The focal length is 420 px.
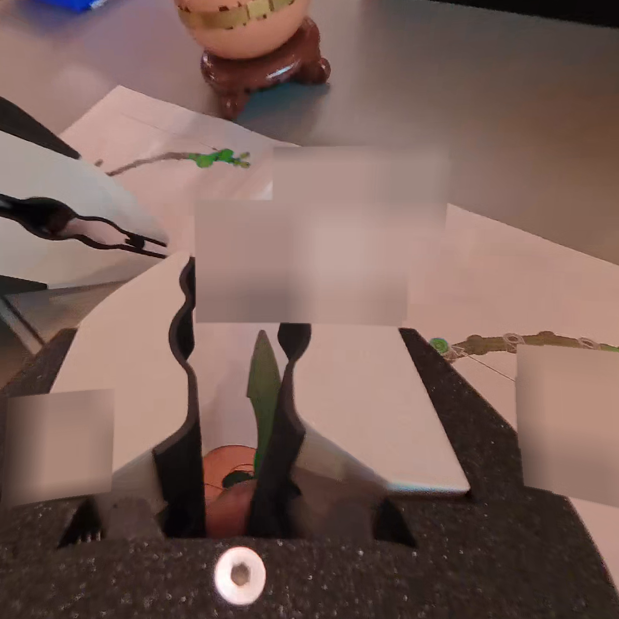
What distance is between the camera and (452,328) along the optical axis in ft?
0.56

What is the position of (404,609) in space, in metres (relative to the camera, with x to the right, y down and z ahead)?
(0.010, 0.033, 0.051)

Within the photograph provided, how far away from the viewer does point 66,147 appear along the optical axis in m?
0.17

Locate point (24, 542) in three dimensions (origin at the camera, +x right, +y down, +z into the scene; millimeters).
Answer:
(-39, 31, 52)

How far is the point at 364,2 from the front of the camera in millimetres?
304

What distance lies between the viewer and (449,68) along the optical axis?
25.0 cm

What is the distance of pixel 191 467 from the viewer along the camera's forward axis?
0.244ft

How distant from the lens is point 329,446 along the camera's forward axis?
7.1cm

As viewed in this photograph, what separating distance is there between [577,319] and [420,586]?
0.469 ft

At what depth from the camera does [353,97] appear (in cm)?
25.1

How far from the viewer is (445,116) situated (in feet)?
0.76

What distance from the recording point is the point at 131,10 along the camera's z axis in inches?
14.80

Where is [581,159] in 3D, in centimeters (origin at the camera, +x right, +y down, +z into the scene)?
(11.6, -6.7, 20.3)
